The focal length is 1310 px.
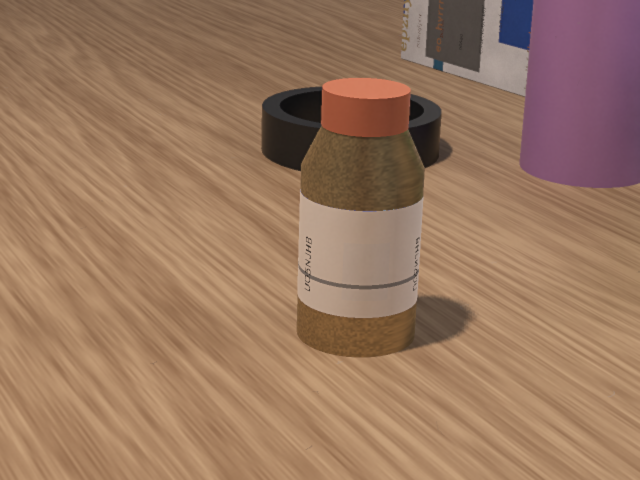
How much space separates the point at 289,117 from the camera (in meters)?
0.664

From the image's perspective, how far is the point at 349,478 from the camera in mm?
378

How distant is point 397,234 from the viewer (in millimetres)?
443

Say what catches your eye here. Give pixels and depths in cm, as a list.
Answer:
- bottle (360,222): 43.8 cm

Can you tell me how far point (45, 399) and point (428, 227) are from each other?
223 mm

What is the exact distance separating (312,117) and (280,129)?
0.064m

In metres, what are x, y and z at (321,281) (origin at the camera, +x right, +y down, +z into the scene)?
(0.001, 0.014, 0.450)

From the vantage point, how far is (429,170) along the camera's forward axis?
66.7 cm

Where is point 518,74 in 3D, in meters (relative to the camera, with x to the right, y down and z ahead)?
(0.125, -0.104, 0.822)

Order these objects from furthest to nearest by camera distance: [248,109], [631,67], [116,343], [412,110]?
[248,109] → [412,110] → [631,67] → [116,343]

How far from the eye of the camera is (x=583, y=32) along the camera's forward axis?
2.050 feet

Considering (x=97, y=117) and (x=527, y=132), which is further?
(x=97, y=117)

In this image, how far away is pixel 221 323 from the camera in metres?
0.479

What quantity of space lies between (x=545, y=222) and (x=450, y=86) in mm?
263

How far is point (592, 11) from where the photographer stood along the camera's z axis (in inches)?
24.41

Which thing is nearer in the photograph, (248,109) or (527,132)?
(527,132)

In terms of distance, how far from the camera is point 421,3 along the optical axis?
0.887 meters

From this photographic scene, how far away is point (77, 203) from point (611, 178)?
10.24 inches
